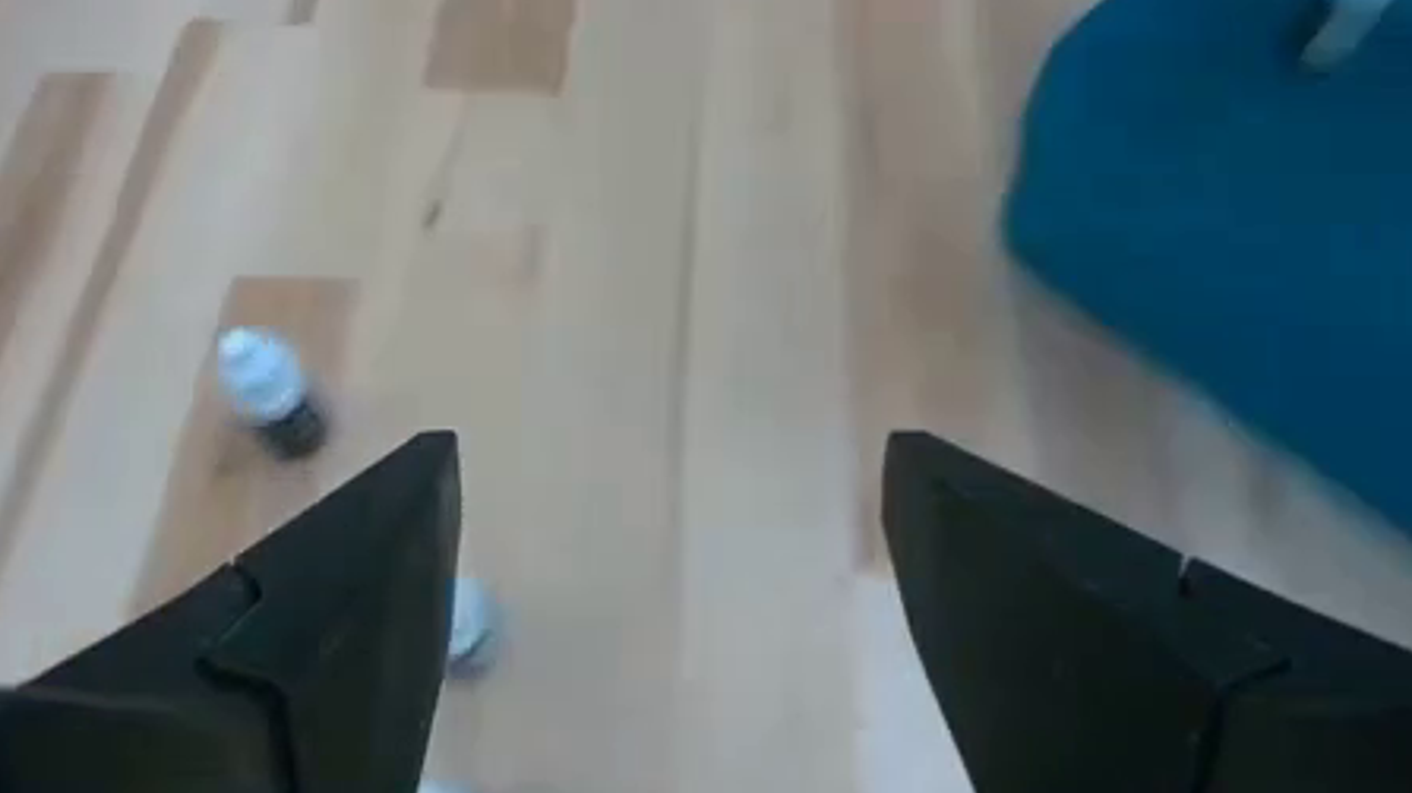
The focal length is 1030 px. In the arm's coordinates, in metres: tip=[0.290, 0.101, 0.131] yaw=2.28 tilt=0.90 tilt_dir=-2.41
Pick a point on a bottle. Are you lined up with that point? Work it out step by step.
Bottle: at (266, 387)
Going straight down, the gripper lands at: (641, 706)
Offset right in the picture: about -0.086 m
Offset up in the picture: about 0.064 m
Picture right, in the arm's axes = (cos(yaw), sin(yaw)) = (cos(2.28), sin(2.28)) = (-0.651, 0.759)
Picture up, in the arm's axes = (-sin(yaw), cos(yaw)) = (-0.759, -0.651)
Move = offset right * picture right + offset up * picture up = -0.086 * (-0.651, 0.759) + 0.064 * (-0.759, -0.651) = (0.007, -0.107) m
New position = tip + move = (0.290, 0.101) + (0.007, -0.107) = (0.297, -0.006) m
Length of the move = sqrt(0.007^2 + (-0.107)^2) = 0.107 m
Lined up (within 0.02 m)? 0.107 >= 0.02, so no
